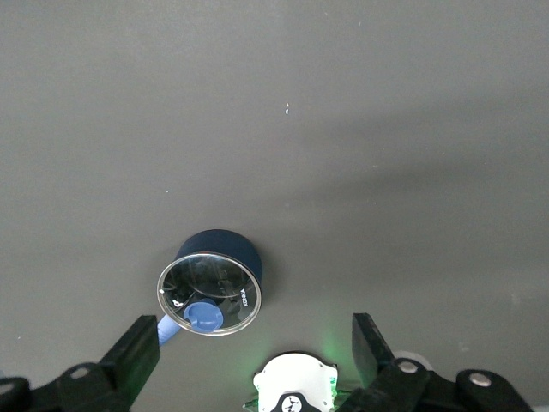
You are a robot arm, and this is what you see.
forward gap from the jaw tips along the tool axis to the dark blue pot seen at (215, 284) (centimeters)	35.6
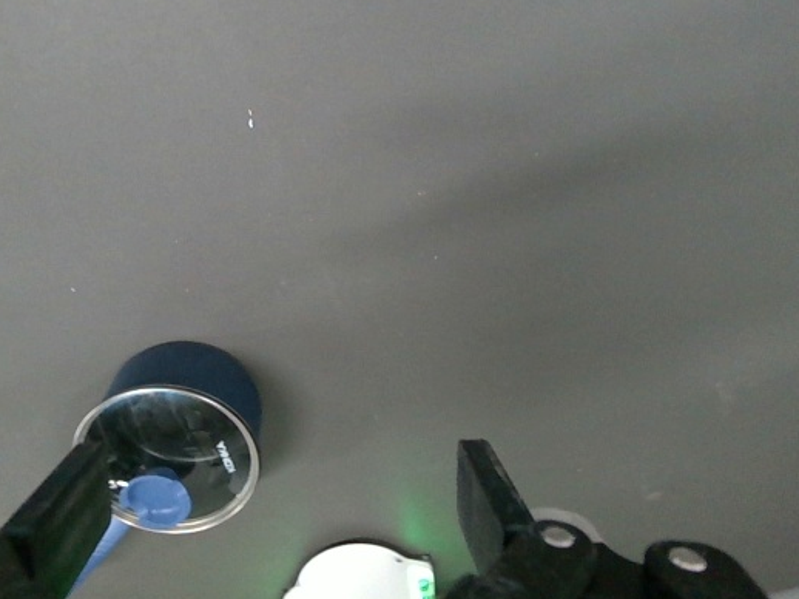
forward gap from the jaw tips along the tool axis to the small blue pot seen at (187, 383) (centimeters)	36.1
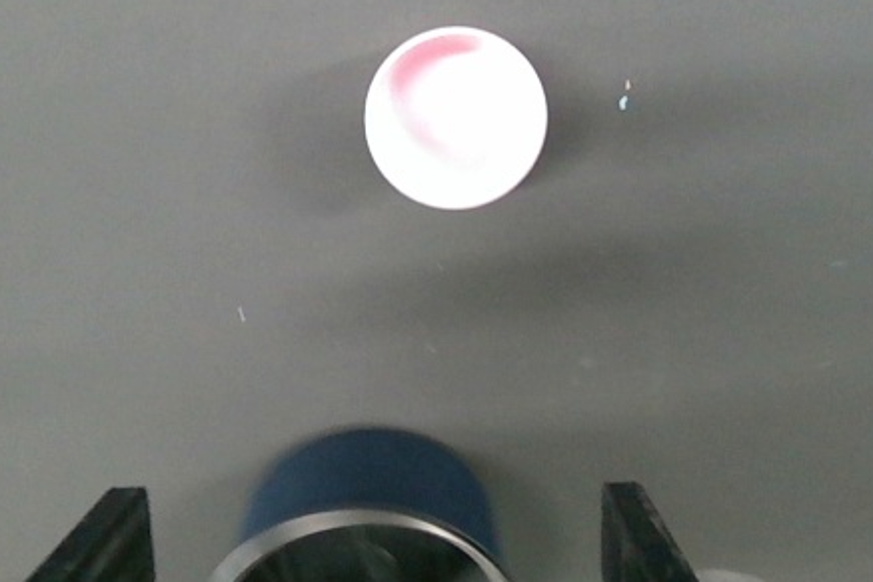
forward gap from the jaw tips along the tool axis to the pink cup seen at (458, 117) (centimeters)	24.4
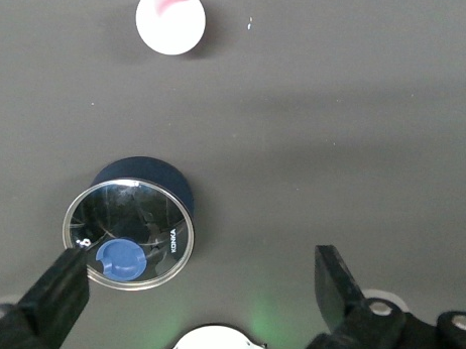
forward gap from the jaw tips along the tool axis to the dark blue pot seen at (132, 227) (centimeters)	34.3
